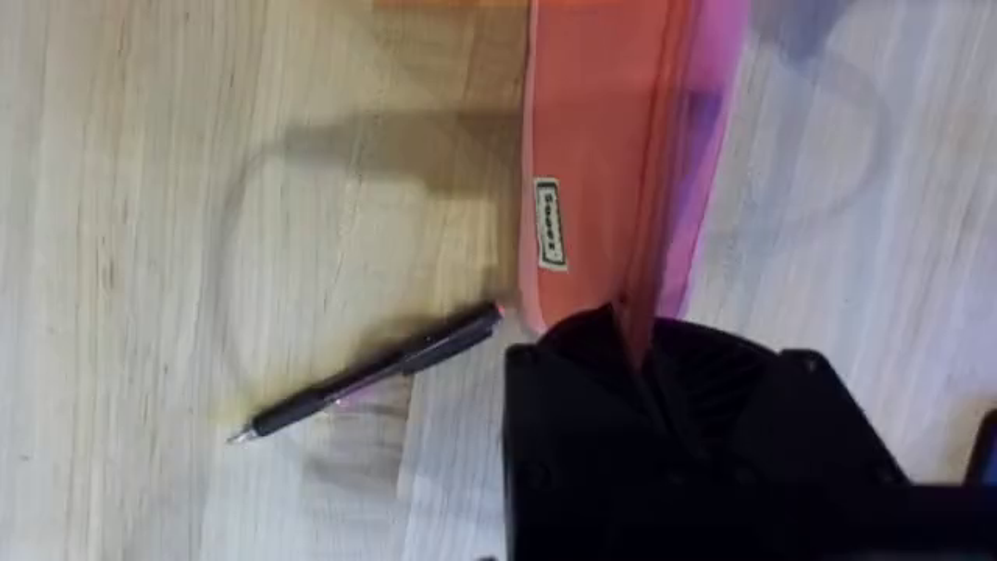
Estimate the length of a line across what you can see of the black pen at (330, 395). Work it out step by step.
Real size ≈ 14.7 cm
Endpoints: (232, 443), (503, 312)
Size in the image = √((503 − 232)² + (443 − 312)²) = 301 px
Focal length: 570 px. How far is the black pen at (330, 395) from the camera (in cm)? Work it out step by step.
Depth = focal length × real size / size in the image = 570 × 14.7 / 301 = 27.8 cm
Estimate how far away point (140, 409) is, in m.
0.273
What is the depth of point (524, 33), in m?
0.257
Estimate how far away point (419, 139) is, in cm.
26.1
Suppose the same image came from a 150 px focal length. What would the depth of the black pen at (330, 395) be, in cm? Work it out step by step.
Depth = focal length × real size / size in the image = 150 × 14.7 / 301 = 7.3 cm
